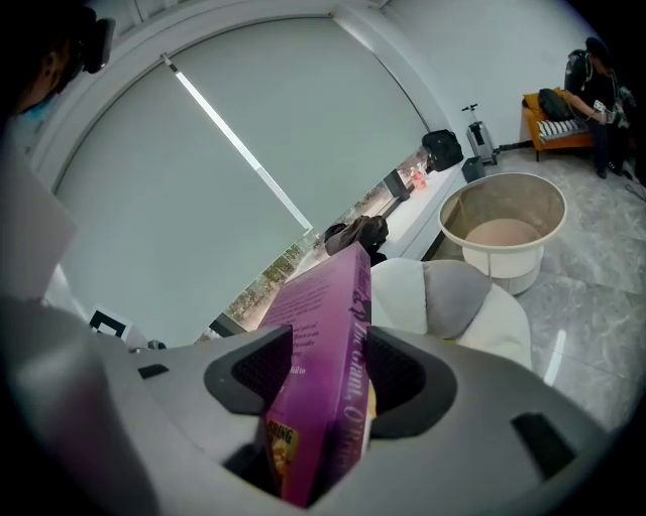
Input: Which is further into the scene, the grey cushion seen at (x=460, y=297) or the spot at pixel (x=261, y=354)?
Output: The grey cushion seen at (x=460, y=297), it's more distant.
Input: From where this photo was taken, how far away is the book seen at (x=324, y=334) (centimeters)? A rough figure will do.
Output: 11 centimeters or so.
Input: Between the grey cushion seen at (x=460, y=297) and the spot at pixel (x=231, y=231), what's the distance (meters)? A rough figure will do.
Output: approx 1.04 meters
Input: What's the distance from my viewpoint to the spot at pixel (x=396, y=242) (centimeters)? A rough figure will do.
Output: It's about 86 centimeters away.
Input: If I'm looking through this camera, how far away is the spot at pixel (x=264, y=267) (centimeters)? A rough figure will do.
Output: Around 80 centimeters.
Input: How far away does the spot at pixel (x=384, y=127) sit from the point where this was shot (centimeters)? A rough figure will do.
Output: Roughly 97 centimeters from the viewpoint.
